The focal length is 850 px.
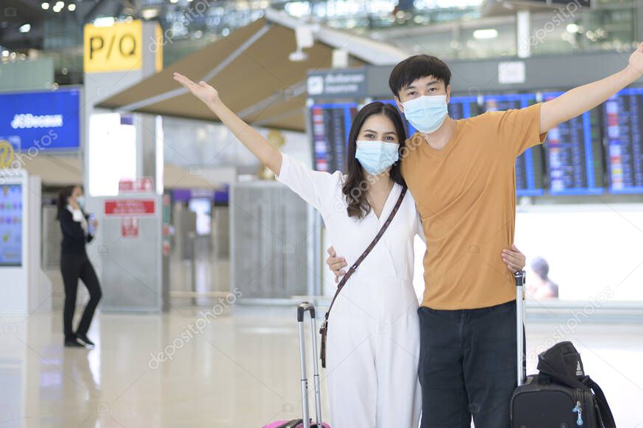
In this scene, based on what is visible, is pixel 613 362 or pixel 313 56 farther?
pixel 313 56

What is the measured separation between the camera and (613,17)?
1941cm

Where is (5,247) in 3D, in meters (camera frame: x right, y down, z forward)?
(-4.27, 0.45, 11.57)

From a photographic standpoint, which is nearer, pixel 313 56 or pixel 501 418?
pixel 501 418

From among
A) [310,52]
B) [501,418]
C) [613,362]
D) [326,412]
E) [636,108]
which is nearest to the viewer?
[501,418]

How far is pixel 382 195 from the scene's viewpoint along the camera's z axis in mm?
2726

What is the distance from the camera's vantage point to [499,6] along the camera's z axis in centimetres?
896

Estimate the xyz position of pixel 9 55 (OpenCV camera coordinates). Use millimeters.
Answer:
(-6496, -3299, 17804)

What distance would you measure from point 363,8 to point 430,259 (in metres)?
20.9

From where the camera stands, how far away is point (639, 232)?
868 centimetres

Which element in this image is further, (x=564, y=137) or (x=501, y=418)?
(x=564, y=137)

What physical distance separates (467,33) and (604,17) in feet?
12.2

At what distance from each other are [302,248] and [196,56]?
9.12 ft

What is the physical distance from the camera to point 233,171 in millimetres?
29654

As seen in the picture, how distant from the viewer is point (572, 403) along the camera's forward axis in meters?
2.39

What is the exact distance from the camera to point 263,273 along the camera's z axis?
34.4ft

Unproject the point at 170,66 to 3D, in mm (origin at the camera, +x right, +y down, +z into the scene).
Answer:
(-1923, -1877, 10839)

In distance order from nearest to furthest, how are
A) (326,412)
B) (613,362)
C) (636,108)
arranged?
(326,412) → (613,362) → (636,108)

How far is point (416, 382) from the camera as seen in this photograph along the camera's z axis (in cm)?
264

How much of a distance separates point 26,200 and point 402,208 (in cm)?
966

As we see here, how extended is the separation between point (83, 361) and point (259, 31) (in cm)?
522

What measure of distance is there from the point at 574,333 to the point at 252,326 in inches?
134

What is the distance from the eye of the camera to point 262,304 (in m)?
10.5
